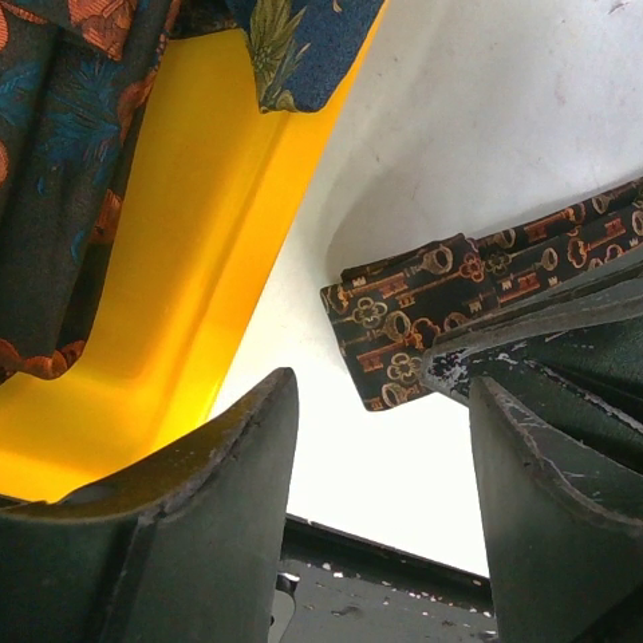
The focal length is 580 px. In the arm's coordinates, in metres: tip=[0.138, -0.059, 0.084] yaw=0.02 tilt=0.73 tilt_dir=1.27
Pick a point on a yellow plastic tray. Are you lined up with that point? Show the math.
Yellow plastic tray: at (22, 441)
Going straight down, the gripper lands at: (335, 343)
Offset right in the picture ≈ -0.092 m
Offset up in the picture ≈ -0.017 m
Picture right, in the arm's axes = (cos(yaw), sin(yaw)) = (cos(0.02), sin(0.02)) = (1.000, 0.020)
Picture up, in the arm's axes = (-sin(yaw), cos(yaw)) = (-0.020, 1.000)
Move = offset right × picture right + offset up × picture up = -0.092 × (1.000, 0.020) + (-0.017) × (-0.020, 1.000) = (-0.092, -0.019) m
Goal = tip + move = (0.138, -0.059) + (-0.092, -0.019) = (0.046, -0.078) m
Length of the move = √((-0.092)² + (-0.019)²) = 0.094 m
Lined up (within 0.02 m)? 0.094 ≥ 0.02, so no
